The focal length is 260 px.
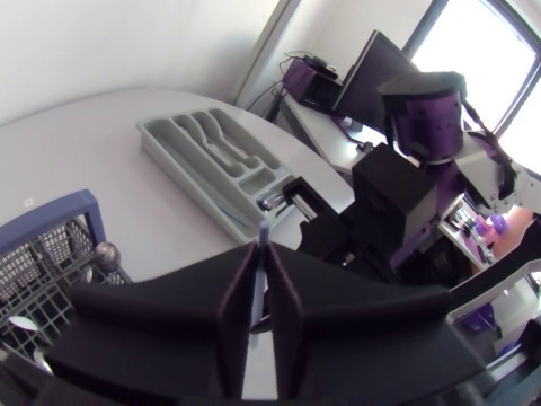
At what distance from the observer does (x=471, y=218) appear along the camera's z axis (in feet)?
5.08

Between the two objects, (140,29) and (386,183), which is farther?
(140,29)

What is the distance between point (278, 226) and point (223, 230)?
0.14 metres

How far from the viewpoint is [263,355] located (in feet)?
1.13

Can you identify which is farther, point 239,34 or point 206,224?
point 239,34

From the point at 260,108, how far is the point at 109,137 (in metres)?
1.12

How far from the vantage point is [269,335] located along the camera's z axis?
14.63 inches

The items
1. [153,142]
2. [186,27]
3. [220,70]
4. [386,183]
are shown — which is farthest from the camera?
[220,70]

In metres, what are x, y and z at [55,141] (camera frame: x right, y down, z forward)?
(-0.458, -0.122, 0.392)

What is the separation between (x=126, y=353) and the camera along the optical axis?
33 mm

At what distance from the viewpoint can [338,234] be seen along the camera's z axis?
0.545 ft

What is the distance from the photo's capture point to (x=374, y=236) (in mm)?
152

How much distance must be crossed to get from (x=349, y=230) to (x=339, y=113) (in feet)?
3.72

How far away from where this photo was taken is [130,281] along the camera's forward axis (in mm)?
217

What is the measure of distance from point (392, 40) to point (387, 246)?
217.7cm

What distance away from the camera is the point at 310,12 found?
138.6 centimetres

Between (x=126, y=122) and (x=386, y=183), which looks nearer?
(x=386, y=183)

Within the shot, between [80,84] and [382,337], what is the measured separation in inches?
30.36

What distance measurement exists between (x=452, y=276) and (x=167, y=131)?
1964 mm

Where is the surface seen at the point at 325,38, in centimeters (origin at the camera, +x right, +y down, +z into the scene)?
(47.7, -136.8, 179.8)

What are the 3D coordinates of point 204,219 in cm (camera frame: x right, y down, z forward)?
(-12.5, 3.2, 47.6)

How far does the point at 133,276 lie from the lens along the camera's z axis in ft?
1.09

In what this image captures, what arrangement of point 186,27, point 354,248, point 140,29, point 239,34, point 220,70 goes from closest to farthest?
point 354,248
point 140,29
point 186,27
point 239,34
point 220,70
